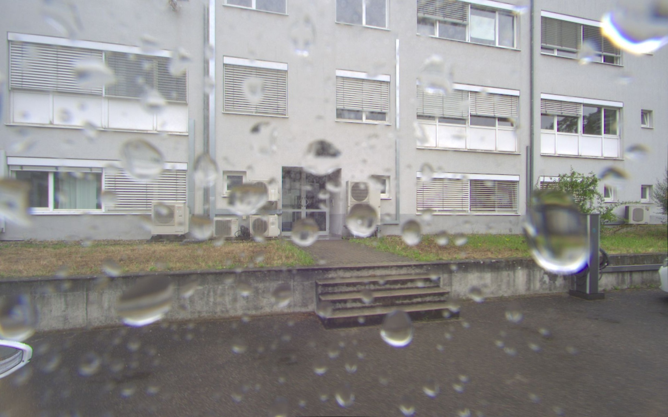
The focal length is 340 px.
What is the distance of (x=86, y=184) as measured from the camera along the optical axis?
9.53 metres

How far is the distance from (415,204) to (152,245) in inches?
315

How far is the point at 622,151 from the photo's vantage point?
14.2m

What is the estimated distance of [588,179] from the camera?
11039mm

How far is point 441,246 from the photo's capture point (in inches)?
335

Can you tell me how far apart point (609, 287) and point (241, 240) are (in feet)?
28.0

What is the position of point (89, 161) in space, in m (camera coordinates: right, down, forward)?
(-6.63, -1.40, 9.23)

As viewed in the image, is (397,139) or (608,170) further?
(608,170)

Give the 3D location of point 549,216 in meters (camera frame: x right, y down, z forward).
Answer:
(5.28, 0.03, 8.38)

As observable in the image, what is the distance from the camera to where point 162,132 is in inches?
386

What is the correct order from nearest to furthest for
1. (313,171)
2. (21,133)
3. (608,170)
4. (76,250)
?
(76,250) < (21,133) < (313,171) < (608,170)

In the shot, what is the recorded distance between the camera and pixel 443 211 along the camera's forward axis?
477 inches

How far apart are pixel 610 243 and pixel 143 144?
1284 centimetres

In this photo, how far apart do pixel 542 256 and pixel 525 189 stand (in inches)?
275

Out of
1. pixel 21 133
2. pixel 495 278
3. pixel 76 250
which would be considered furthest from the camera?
pixel 21 133

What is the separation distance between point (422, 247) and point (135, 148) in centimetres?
815

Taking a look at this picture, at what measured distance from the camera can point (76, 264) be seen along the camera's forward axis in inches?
209

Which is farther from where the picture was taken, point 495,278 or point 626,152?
point 626,152

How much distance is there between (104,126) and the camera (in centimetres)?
942

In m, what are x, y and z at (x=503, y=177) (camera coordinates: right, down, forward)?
(6.23, -1.33, 12.59)

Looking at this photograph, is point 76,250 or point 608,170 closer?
point 76,250

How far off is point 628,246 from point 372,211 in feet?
21.5

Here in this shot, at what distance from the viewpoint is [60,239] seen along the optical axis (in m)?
8.98
